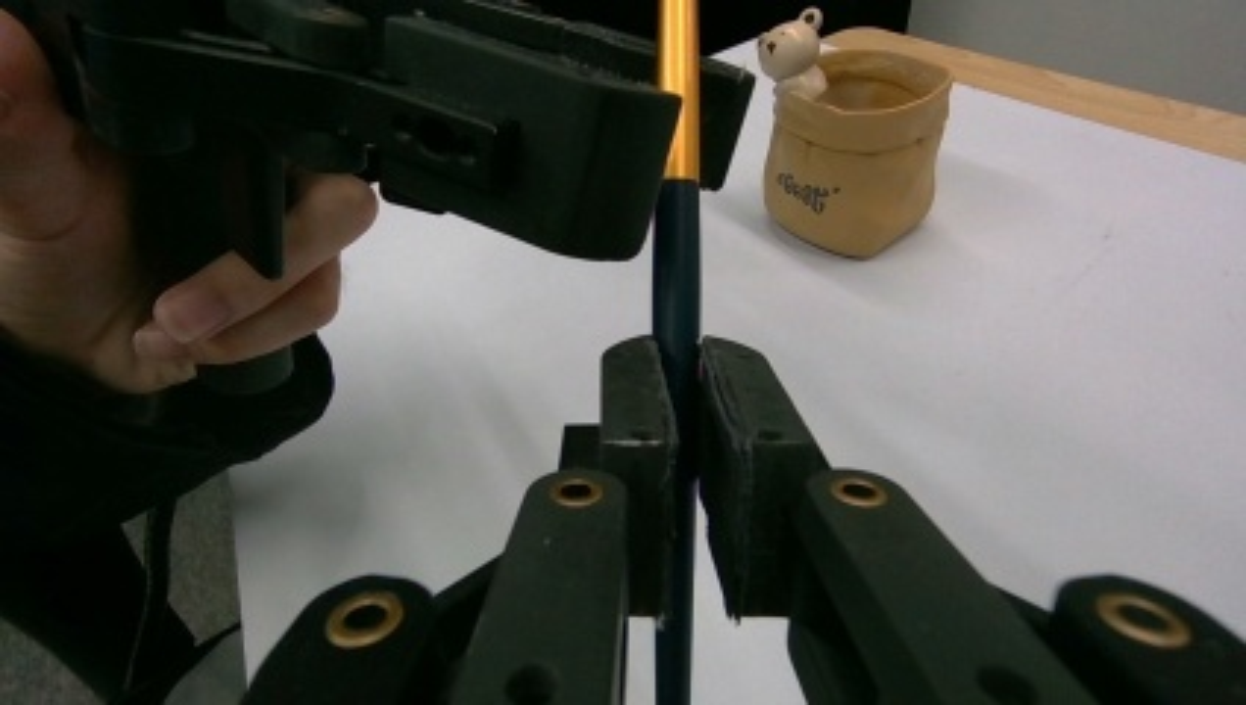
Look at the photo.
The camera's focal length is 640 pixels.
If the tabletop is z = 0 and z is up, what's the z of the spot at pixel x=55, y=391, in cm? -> Approx. 9.8 cm
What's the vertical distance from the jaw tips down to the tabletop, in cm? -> Approx. 11.4 cm
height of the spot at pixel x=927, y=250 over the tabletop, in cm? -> Approx. 0.0 cm
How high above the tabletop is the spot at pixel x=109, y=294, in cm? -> Approx. 12.0 cm
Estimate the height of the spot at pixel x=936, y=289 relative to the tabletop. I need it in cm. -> Approx. 0.0 cm
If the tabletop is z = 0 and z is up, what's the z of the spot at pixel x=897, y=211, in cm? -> Approx. 2.2 cm
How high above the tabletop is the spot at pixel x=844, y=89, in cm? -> Approx. 6.0 cm
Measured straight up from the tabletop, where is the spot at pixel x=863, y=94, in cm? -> Approx. 5.7 cm
